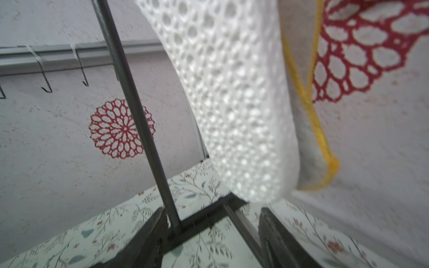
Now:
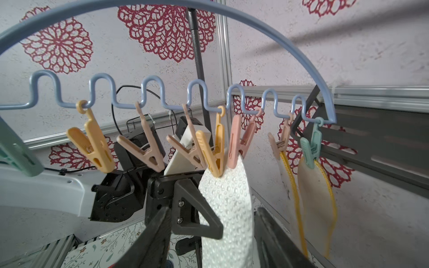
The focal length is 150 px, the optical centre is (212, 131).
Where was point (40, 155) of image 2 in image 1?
out of view
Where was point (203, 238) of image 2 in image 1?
moved
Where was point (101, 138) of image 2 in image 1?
moved
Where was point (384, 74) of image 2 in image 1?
out of view
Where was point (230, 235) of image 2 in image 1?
moved
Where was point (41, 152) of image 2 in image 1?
out of view
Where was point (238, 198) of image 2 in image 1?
moved
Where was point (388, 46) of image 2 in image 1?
out of view
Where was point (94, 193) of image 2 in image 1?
moved
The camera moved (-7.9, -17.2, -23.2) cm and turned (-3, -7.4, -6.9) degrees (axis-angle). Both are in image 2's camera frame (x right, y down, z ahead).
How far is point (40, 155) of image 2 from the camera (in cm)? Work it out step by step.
Match in image 1: out of view, so can't triangulate
Estimated depth ~ 50.6 cm
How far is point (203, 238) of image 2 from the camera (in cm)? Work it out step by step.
Match in image 1: it moved, so can't triangulate
Estimated depth ~ 18.1 cm
